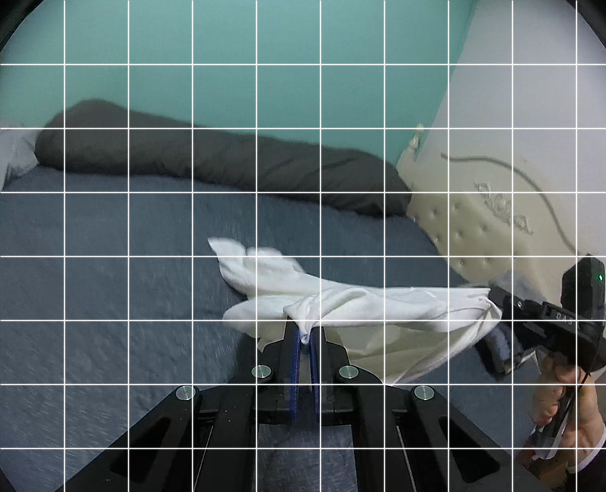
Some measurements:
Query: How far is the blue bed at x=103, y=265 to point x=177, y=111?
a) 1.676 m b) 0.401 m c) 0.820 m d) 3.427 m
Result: c) 0.820 m
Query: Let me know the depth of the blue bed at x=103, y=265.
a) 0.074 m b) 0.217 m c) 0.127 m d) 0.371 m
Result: d) 0.371 m
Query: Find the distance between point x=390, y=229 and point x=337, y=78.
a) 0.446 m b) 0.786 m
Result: b) 0.786 m
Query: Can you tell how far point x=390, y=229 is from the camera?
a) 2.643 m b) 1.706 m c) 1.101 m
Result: c) 1.101 m
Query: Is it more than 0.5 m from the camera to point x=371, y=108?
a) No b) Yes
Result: b) Yes
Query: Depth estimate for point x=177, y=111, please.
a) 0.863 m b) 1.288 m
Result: a) 0.863 m
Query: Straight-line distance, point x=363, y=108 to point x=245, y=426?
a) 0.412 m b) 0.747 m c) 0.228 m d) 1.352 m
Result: d) 1.352 m
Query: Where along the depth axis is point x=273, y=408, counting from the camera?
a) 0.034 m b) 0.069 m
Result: b) 0.069 m
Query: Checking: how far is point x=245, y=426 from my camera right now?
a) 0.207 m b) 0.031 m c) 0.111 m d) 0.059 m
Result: d) 0.059 m
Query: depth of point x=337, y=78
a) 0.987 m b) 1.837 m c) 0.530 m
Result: a) 0.987 m
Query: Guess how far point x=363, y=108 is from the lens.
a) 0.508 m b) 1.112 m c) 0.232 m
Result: b) 1.112 m
